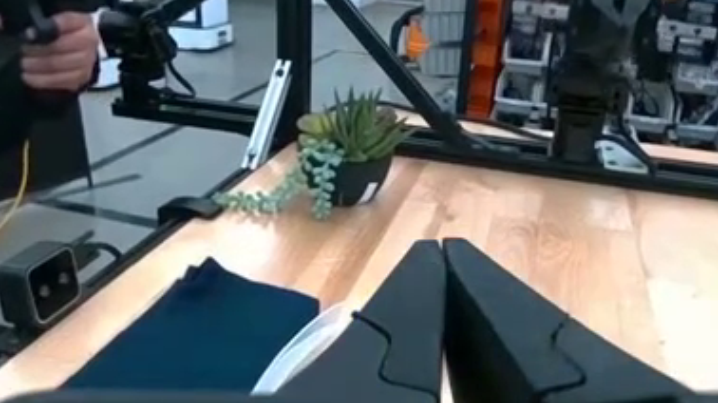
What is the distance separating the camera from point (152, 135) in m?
2.928

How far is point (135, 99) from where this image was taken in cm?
84.3

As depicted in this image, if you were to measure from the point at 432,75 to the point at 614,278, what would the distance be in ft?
7.007

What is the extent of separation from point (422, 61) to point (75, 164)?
1.470 metres

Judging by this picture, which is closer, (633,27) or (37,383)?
(37,383)

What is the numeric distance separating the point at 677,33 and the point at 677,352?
1.778m

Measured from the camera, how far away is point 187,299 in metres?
0.448

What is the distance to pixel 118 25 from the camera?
777mm

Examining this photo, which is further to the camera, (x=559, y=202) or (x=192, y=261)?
(x=559, y=202)

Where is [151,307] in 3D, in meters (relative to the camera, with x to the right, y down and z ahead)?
(-0.147, 0.074, 0.445)

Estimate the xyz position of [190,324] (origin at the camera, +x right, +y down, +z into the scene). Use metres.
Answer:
(-0.114, 0.083, 0.428)

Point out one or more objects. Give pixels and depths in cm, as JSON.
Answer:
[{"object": "controller", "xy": [54, 4], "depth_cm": 56.8}]

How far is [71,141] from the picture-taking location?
2.342 meters

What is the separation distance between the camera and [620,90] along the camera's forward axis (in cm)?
68.1

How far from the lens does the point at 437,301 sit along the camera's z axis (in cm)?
7.9

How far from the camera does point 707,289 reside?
19.91 inches

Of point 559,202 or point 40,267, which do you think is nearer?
point 40,267

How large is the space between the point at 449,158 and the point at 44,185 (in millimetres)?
2022
